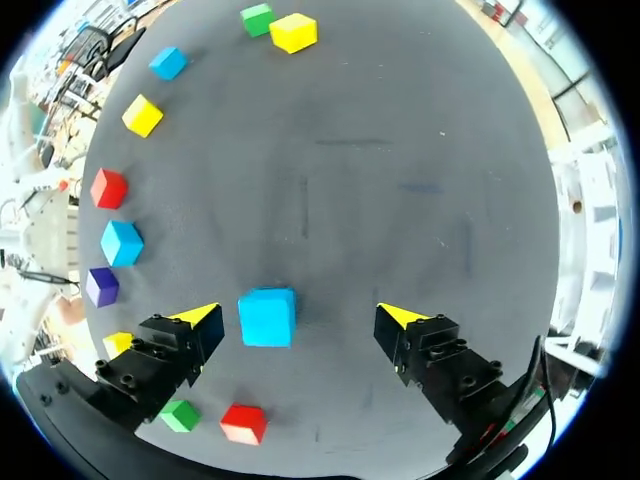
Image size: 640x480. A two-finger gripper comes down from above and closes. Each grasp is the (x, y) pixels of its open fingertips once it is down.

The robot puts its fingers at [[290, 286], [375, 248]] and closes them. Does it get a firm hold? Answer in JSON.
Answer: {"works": false, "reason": "finger_hits_object"}

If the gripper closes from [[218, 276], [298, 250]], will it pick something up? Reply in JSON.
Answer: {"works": false, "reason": "misses"}

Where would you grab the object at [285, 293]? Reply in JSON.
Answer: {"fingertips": [[237, 309], [312, 311]]}

